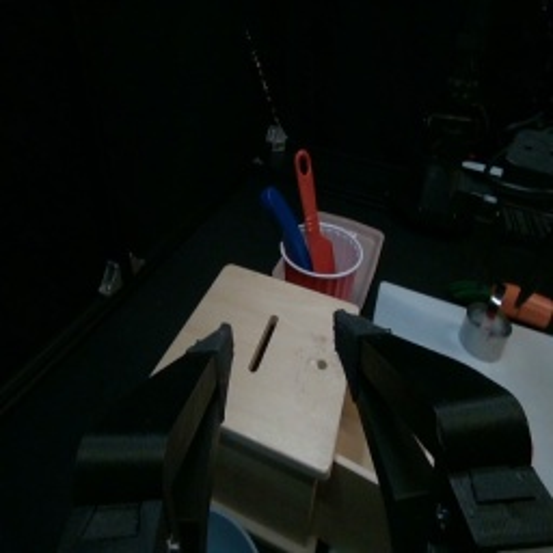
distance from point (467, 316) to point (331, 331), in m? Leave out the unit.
0.315

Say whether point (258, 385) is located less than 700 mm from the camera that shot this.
yep

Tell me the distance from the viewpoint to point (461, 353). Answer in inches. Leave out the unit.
20.5

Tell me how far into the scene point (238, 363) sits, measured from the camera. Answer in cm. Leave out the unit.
28.8

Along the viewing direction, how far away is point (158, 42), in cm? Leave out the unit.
55.4

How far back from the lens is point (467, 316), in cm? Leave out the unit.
52.0

